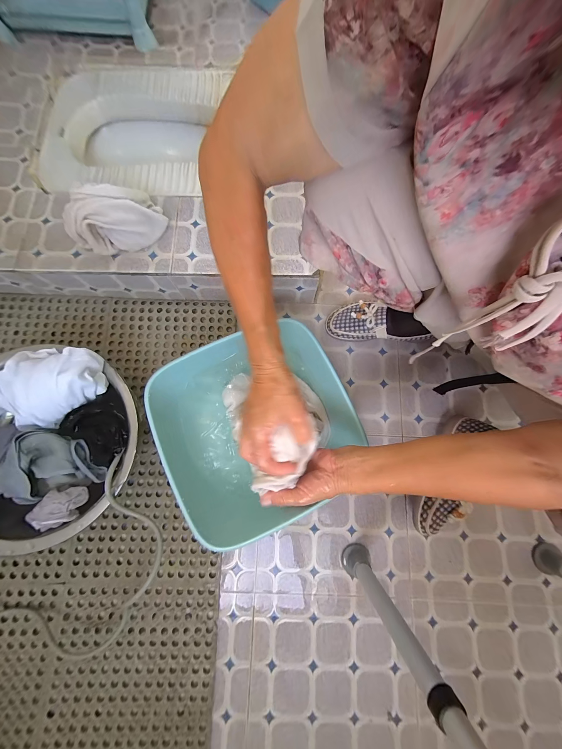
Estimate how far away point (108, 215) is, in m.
0.386
